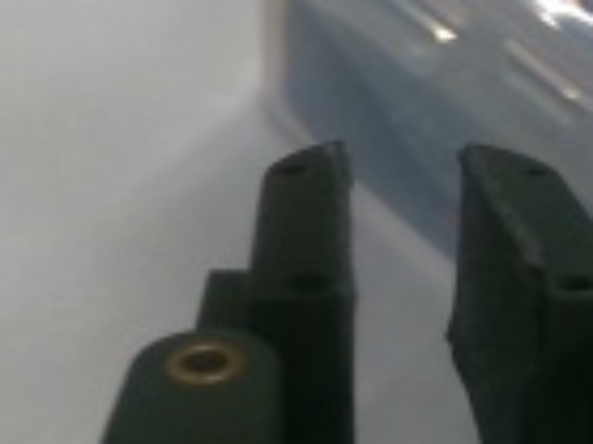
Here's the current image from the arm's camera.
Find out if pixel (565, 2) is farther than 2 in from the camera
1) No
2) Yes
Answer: 2)
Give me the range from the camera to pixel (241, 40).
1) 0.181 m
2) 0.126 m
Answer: 1)
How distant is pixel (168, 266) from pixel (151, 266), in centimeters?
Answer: 0.3 cm
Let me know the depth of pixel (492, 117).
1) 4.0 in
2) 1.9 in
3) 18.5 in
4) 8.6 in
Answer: 1)
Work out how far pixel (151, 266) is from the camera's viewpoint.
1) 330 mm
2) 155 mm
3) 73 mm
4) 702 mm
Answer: 2)
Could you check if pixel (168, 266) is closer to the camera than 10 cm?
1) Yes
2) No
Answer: 2)
